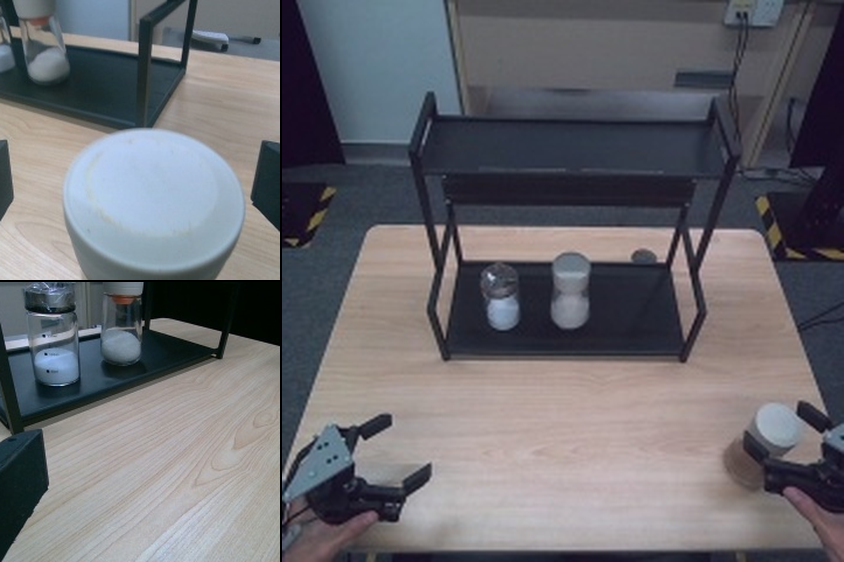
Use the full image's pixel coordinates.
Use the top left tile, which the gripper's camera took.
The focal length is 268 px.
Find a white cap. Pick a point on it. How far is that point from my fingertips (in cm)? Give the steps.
Where the fingertips would meet: pixel (128, 148), depth ≈ 11.2 cm
White cap: pixel (152, 193), depth ≈ 9.5 cm
Ahead = object depth - fingertip depth = 9.5 - 11.2 = -1.7 cm
Right of the fingertips ≈ 0.7 cm
Down from the fingertips ≈ 1.5 cm
Distance = √(ahead² + right² + down²) = √((-1.7)² + 0.7² + 1.5²) = 2.4 cm
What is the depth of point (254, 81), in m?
0.476
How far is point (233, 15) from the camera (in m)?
1.464
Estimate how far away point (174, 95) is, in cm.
45.0
